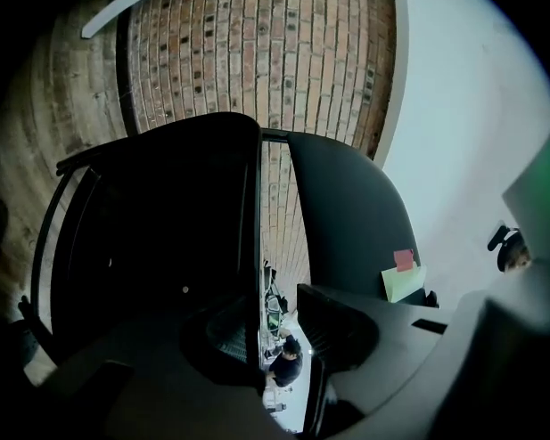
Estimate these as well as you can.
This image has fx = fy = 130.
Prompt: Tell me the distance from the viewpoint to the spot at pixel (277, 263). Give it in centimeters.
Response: approx. 133.2 centimeters

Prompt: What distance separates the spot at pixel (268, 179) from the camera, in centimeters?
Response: approx. 72.7 centimeters

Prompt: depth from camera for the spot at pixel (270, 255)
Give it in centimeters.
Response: approx. 122.2 centimeters

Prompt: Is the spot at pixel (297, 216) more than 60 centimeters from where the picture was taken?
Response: yes

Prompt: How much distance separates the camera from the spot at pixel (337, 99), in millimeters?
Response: approx. 459 millimeters

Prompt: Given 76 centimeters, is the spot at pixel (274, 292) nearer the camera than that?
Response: no

